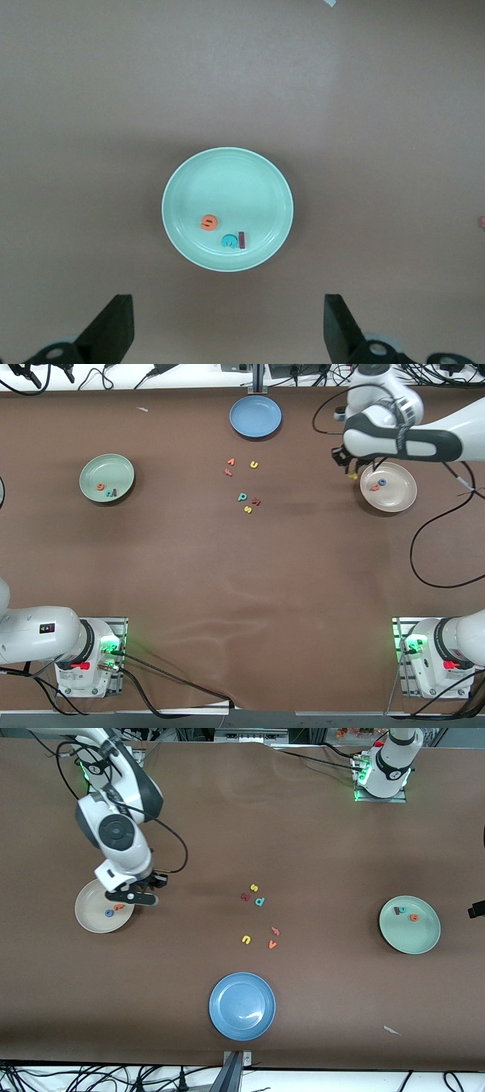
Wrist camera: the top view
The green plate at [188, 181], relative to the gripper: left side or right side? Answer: left
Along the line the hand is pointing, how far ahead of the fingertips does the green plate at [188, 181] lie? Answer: 34.8 centimetres
